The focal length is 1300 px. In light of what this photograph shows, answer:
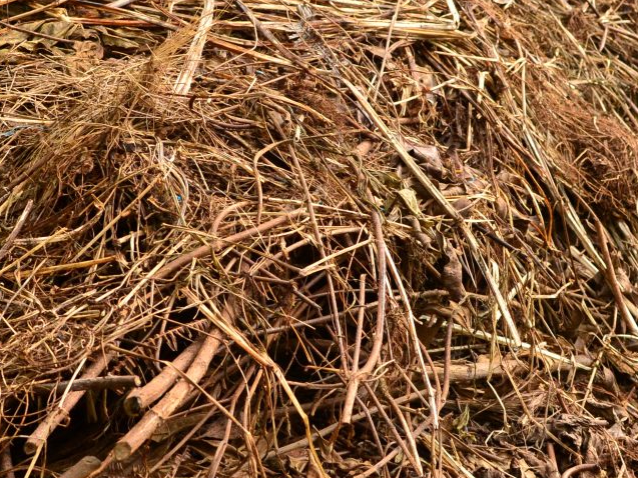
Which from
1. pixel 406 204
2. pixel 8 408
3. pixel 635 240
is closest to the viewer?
pixel 8 408

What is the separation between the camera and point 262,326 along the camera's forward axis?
196 cm

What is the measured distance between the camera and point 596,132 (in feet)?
8.51

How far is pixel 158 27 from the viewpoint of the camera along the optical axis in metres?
2.32

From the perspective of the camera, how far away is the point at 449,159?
232cm

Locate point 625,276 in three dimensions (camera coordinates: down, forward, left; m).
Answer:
(0.07, 2.50, -0.58)

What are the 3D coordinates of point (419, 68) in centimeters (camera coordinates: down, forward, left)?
(-32, 243, -19)

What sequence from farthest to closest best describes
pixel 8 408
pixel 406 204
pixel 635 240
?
pixel 635 240 → pixel 406 204 → pixel 8 408

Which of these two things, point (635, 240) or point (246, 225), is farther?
point (635, 240)

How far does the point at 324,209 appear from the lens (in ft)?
6.80

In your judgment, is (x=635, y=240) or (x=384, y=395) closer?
(x=384, y=395)

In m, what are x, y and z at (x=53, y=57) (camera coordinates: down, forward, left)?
(-0.32, 2.27, 0.47)

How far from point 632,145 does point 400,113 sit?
1.94 ft

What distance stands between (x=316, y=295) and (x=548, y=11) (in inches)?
44.6

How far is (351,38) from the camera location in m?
2.41

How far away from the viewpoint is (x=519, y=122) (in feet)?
8.04

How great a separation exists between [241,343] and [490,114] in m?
0.79

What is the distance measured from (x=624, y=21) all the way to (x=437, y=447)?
1405 millimetres

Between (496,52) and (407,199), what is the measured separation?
55cm

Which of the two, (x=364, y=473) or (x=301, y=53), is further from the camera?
(x=301, y=53)

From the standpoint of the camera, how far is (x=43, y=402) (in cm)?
184

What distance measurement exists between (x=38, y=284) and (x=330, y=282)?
444 mm

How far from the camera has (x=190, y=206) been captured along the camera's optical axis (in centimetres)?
200
